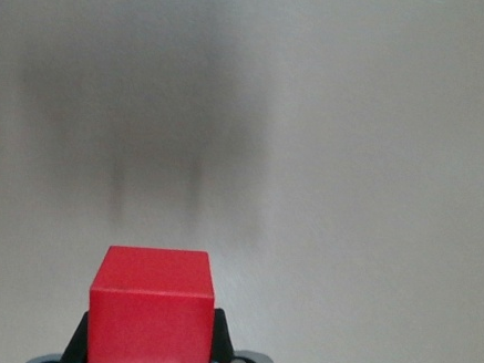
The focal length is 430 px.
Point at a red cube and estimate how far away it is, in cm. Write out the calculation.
Pixel: (151, 312)
Opposite edges: (89, 321), (212, 328)
Apparent size = sqrt((212 - 89)^2 + (328 - 321)^2) = 123 px
True size ≈ 3.4 cm
Distance from the camera = focal length * true size / apparent size = 430 * 3.4 / 123 = 11.9 cm
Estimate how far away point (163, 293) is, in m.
0.116
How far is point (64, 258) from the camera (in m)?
0.249
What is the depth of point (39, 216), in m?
0.248
